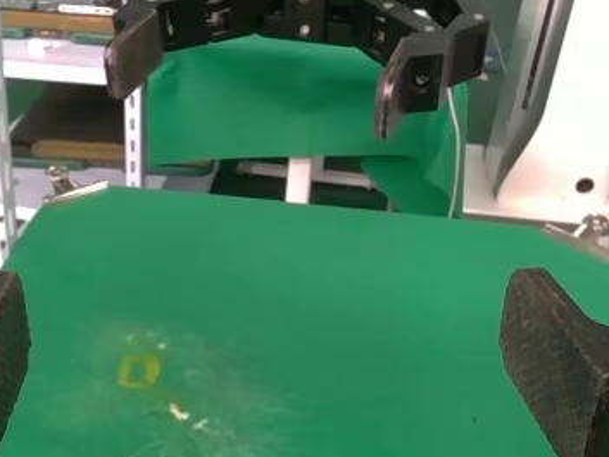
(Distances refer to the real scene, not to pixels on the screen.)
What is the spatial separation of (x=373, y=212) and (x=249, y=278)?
194 mm

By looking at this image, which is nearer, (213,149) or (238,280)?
(238,280)

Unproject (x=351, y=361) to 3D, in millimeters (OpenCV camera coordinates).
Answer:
(36, 108, 618)

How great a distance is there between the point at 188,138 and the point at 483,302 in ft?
2.76

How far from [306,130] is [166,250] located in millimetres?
765

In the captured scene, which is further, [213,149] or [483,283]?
[213,149]

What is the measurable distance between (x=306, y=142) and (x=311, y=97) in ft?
0.29

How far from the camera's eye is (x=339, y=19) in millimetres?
330

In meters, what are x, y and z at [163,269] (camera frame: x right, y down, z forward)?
(-0.133, 0.039, 0.691)

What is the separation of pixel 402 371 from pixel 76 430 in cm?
26.1

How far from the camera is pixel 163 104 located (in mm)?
1391

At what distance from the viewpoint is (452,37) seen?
276 mm

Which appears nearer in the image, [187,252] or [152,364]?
[152,364]

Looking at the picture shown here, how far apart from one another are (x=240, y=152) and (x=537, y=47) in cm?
91.9

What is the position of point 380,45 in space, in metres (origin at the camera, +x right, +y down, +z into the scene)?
(0.030, -0.075, 0.317)

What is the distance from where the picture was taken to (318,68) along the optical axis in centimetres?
139.5

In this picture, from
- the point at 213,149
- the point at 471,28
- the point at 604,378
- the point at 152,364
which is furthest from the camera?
the point at 213,149

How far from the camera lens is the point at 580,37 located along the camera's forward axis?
190.3 cm

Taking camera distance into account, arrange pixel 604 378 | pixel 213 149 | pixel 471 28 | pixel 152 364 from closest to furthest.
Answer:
pixel 604 378, pixel 471 28, pixel 152 364, pixel 213 149

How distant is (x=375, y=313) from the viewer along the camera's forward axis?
0.68 metres

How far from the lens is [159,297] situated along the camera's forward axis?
2.145ft

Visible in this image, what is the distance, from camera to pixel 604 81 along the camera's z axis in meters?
1.95

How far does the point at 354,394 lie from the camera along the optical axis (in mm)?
584
